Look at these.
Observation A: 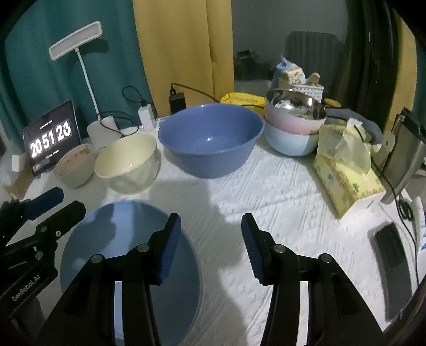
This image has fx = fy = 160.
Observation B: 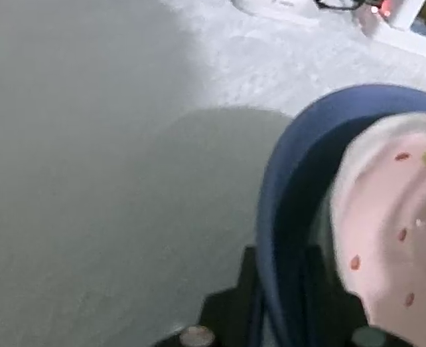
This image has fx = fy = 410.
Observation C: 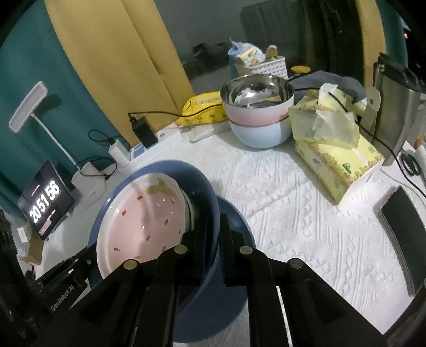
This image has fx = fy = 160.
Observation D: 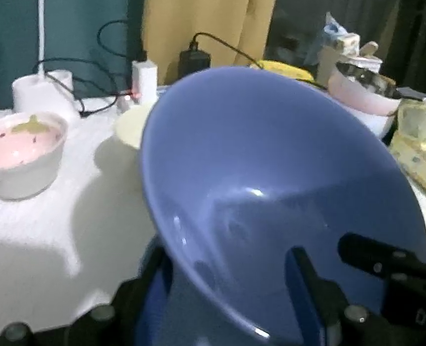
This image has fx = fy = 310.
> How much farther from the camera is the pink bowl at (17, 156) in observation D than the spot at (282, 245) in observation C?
0.140 m
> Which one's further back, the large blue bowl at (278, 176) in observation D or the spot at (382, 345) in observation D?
The large blue bowl at (278, 176) in observation D
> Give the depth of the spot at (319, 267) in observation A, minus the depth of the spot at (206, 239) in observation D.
-0.134 m
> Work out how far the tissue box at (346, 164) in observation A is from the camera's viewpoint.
Approximately 0.180 m
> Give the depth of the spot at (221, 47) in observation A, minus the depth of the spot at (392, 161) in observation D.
0.122 m
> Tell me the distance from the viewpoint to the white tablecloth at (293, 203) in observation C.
Approximately 0.198 m
